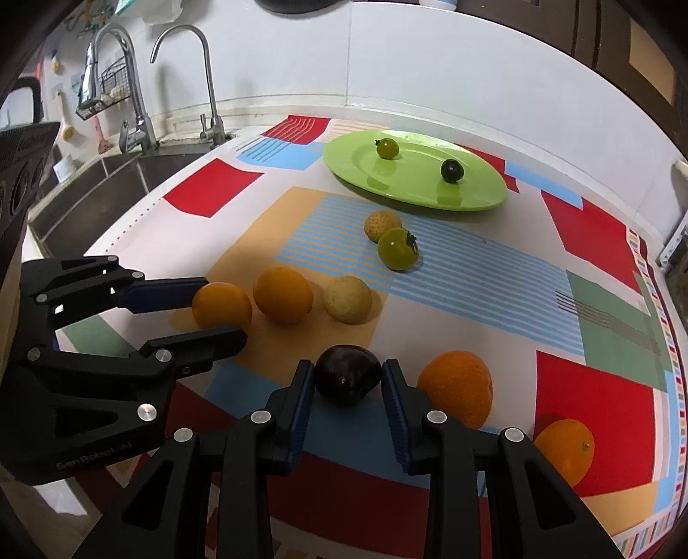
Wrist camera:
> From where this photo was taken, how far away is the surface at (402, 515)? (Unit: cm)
9 cm.
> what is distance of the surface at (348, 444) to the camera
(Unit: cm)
11 cm.
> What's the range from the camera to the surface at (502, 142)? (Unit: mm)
311 mm.
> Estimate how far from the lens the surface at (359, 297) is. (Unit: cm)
14 cm.
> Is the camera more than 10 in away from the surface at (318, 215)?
Nope.
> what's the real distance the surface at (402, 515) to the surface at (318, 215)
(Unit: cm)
22 cm.
